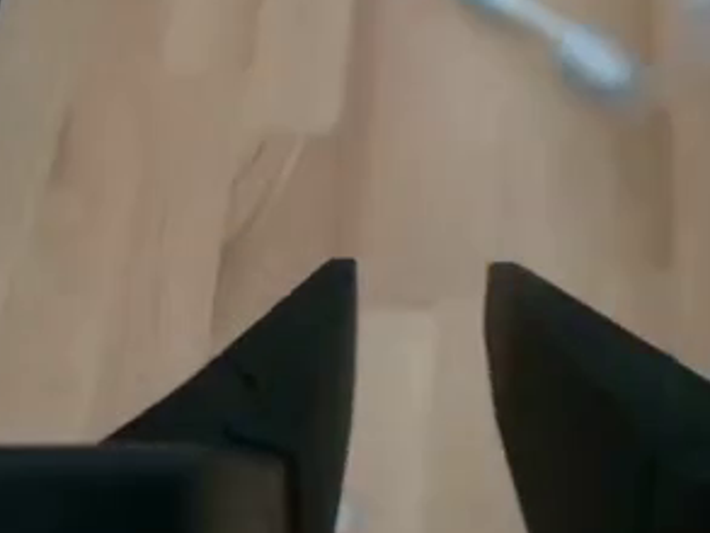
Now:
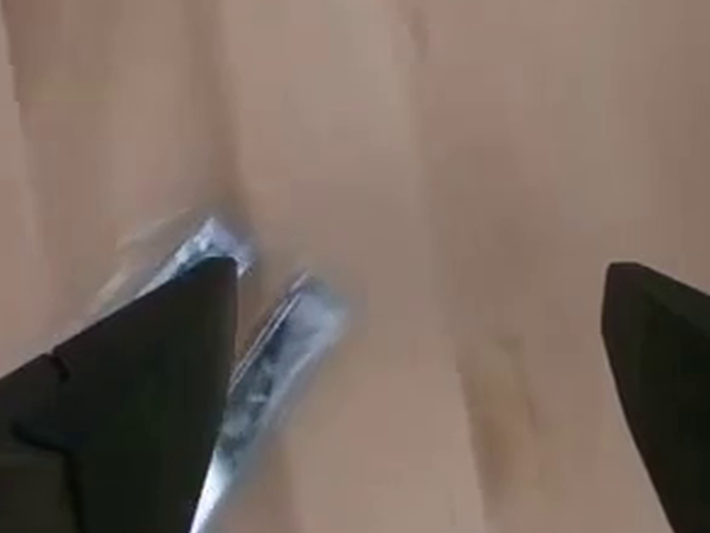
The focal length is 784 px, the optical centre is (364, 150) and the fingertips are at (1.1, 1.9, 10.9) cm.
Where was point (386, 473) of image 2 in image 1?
out of view
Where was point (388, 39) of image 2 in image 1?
[428, 361]
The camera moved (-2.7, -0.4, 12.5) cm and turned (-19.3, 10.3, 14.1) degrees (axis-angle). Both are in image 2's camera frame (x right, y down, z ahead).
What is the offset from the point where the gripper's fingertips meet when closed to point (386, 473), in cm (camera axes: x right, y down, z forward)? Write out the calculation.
Same point in image 1: out of view, so can't triangulate
Depth ≈ 17.2 cm
Right of the camera = (x - centre x) * depth / focal length = (386 - 364) * 17.2 / 784 = 0.5 cm
Down from the camera = (y - centre y) * depth / focal length = (473 - 150) * 17.2 / 784 = 7.1 cm
Offset = (right, down, depth) - fingertips = (0.5, 7.1, 17.2) - (1.1, 1.9, 10.9) = (-0.6, 5.2, 6.3) cm
If I closed now, would that point be between the fingertips? no
